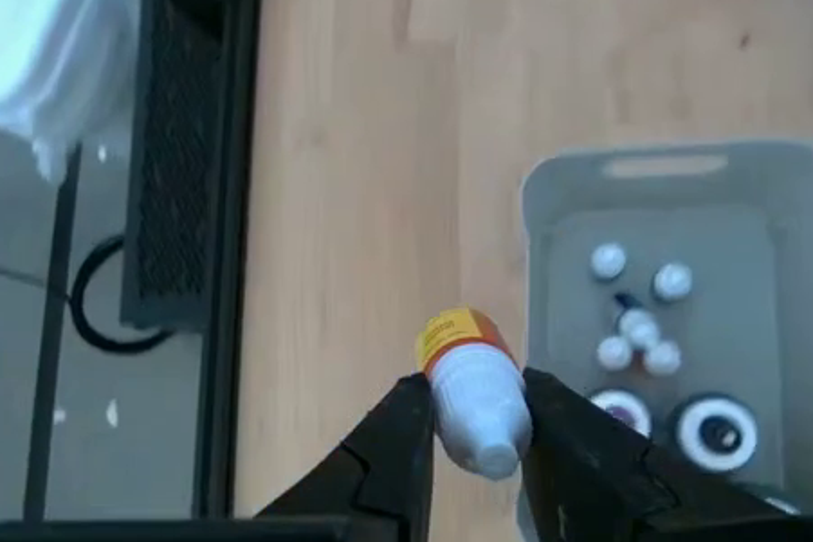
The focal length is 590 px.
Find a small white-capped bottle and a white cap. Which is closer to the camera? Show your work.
Small white-capped bottle: pixel (465, 361), depth ≈ 9.5 cm
White cap: pixel (610, 256), depth ≈ 33.1 cm
Comparison: 9.5 < 33.1
Answer: small white-capped bottle
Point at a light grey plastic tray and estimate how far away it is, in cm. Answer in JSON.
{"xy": [729, 207], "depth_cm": 32.3}
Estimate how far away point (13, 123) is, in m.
0.914
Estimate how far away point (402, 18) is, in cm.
41.7
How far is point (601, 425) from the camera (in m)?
0.081
